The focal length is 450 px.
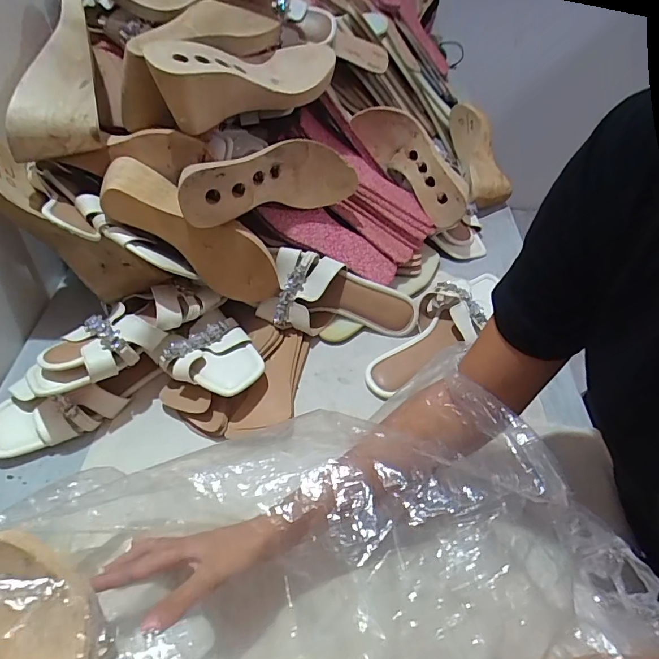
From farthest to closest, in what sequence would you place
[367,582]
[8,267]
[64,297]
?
[64,297] > [8,267] > [367,582]

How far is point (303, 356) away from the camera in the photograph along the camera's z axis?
1.820 feet

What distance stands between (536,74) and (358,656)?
1482 millimetres

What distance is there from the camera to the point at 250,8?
0.501 metres

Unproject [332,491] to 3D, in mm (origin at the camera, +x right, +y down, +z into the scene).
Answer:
(2, 104, 284)

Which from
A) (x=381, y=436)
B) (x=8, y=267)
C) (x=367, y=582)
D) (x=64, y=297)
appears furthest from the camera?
(x=64, y=297)

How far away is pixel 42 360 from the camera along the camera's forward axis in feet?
1.459

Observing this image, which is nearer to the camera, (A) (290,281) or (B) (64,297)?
(A) (290,281)

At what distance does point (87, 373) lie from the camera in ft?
1.469

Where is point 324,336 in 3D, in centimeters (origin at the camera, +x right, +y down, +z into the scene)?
(-0.7, 0.9, 56.8)

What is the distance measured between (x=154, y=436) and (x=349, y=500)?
28.7cm

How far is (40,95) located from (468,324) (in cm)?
51.7

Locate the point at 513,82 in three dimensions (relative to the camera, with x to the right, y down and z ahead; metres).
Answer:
(0.514, -0.691, 1.245)

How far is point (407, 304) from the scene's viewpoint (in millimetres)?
573

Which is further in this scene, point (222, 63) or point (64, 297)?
point (64, 297)

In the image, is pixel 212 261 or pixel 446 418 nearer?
pixel 446 418

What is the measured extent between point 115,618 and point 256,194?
0.425m

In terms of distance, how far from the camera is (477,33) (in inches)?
43.13

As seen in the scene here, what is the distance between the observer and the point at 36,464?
1.519 feet

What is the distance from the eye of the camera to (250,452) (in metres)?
0.314

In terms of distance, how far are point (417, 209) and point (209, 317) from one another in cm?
33.2

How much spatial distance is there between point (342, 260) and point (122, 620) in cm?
43.7

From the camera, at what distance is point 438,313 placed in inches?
23.54
